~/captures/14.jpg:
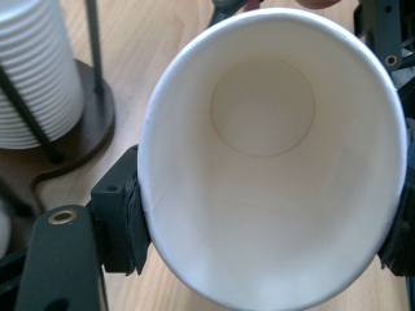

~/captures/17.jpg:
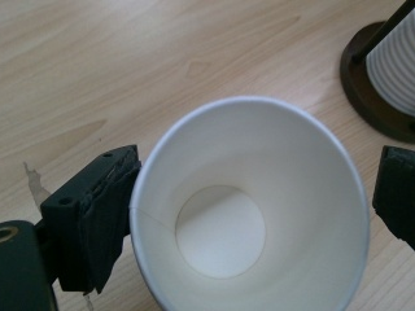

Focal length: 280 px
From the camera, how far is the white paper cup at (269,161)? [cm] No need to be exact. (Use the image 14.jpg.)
12 cm

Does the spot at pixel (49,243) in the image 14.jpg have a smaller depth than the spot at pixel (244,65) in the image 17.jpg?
Yes

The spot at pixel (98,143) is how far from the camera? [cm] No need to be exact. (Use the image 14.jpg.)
21 cm

